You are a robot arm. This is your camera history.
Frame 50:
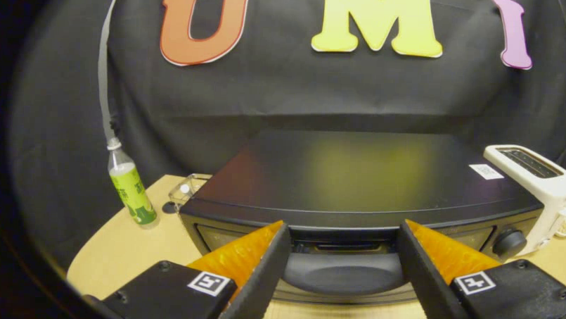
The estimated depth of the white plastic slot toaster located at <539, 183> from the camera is 6.0 inches.
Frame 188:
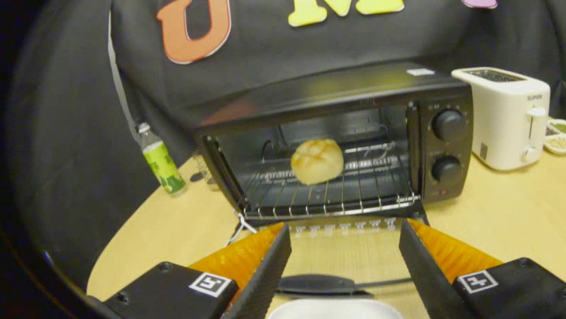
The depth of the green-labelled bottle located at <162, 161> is 19.1 inches.
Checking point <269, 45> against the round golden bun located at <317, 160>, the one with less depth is the round golden bun located at <317, 160>.
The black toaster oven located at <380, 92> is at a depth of 7.6 inches.
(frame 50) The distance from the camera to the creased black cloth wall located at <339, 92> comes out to 19.4 inches.
